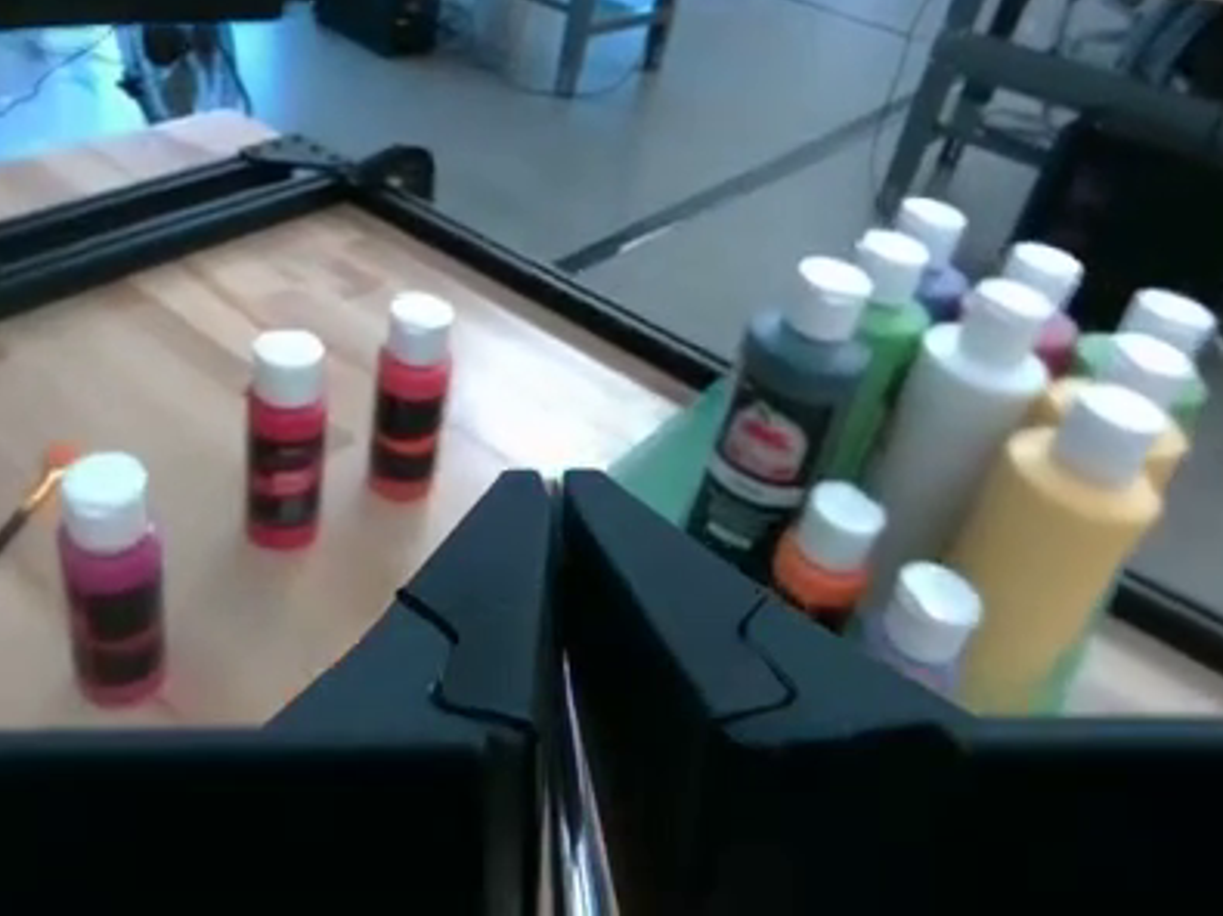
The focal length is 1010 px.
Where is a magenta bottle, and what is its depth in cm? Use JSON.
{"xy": [106, 543], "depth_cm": 32.9}
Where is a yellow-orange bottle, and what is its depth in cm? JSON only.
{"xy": [1072, 502], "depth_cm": 32.8}
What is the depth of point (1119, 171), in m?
2.433
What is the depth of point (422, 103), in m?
3.199
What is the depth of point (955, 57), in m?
2.781
